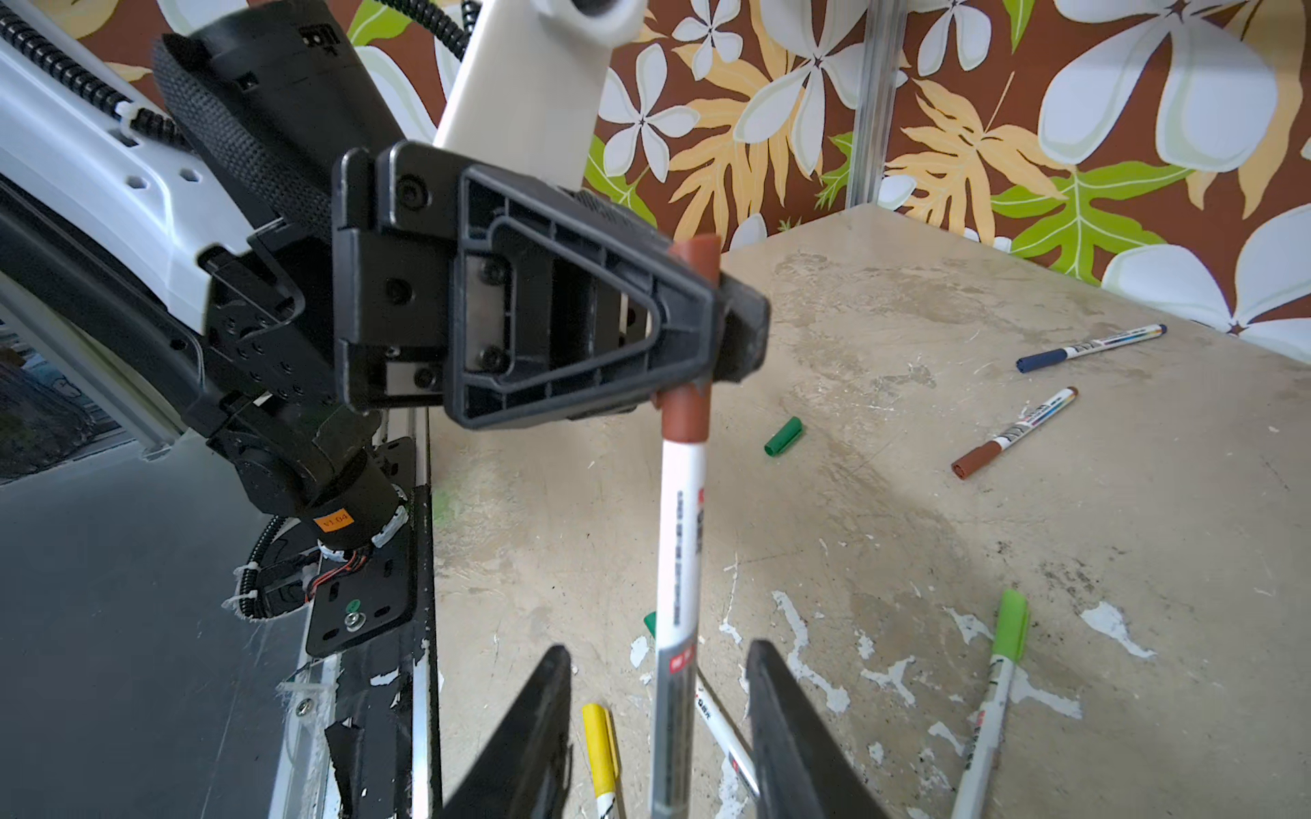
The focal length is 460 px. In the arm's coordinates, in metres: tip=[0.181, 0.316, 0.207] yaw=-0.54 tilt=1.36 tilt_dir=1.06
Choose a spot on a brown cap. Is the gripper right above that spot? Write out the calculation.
Brown cap: at (684, 418)
Going straight down, the gripper lands at: (657, 697)
Offset right in the picture ≈ 0.012 m
Offset up in the picture ≈ 0.034 m
Picture right, in the arm's axes = (cos(yaw), sin(yaw)) = (cos(-0.54), sin(-0.54)) = (0.858, -0.514)
Picture up, in the arm's axes = (-sin(yaw), cos(yaw)) = (0.514, 0.858)
Move = offset right * picture right + offset up * picture up = 0.012 * (0.858, -0.514) + 0.034 * (0.514, 0.858) = (0.028, 0.023) m
Goal = tip + move = (0.181, 0.316) + (0.028, 0.023) = (0.209, 0.339) m
Length of the move = sqrt(0.028^2 + 0.023^2) = 0.036 m
Lined up (within 0.02 m)? 0.036 >= 0.02, so no
